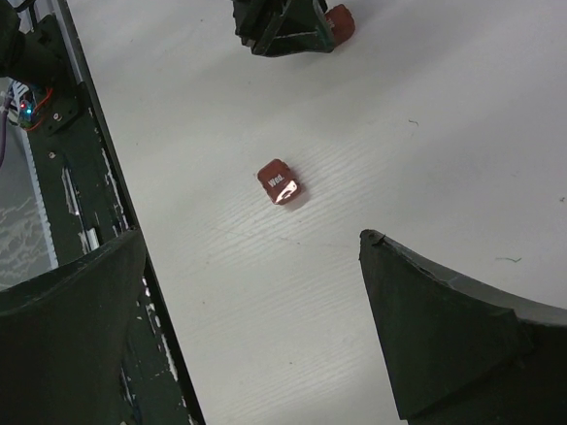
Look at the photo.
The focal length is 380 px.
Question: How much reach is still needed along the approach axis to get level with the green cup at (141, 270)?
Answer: I can't answer that: there isn't a green cup in the photo.

Question: How far in the gripper's pointing direction does the black base rail at (82, 183) lie beyond the fingertips?
Answer: 0.234 metres

